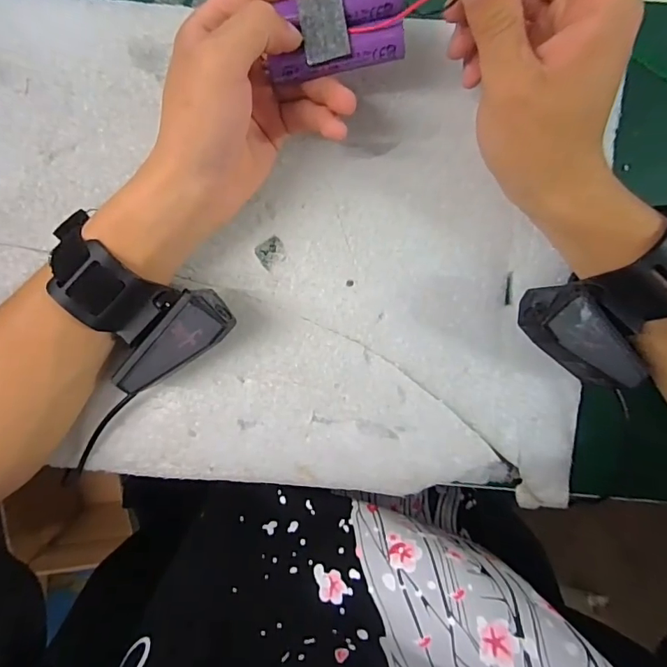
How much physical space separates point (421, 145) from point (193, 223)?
0.142 m

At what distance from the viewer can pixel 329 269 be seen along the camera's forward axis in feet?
0.898

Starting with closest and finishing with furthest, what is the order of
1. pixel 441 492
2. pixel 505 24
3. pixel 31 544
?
1. pixel 505 24
2. pixel 441 492
3. pixel 31 544

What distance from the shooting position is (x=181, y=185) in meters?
0.199

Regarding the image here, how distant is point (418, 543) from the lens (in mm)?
264

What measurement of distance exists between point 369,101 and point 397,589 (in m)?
0.269

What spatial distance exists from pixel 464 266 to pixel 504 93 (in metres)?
0.100

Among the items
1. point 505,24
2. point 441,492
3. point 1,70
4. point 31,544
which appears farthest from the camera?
point 31,544

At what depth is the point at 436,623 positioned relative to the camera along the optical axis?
0.782 feet

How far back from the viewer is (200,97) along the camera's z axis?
0.183m

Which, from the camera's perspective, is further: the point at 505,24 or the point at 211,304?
the point at 211,304

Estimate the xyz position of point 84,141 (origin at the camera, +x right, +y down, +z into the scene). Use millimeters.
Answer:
(-147, -113, 247)

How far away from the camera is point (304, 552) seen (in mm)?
283

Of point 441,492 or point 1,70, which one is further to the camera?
point 441,492

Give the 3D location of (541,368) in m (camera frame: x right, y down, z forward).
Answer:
(0.124, 0.020, 0.289)

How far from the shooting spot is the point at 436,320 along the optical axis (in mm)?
282

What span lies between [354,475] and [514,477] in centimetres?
10.2

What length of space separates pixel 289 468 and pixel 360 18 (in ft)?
0.817

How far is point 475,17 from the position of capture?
19.7cm

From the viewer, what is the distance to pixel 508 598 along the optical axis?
23.3 cm

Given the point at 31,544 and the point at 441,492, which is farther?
the point at 31,544

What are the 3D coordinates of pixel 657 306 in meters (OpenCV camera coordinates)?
(0.161, -0.015, 0.246)

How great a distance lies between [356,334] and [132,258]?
0.136 meters
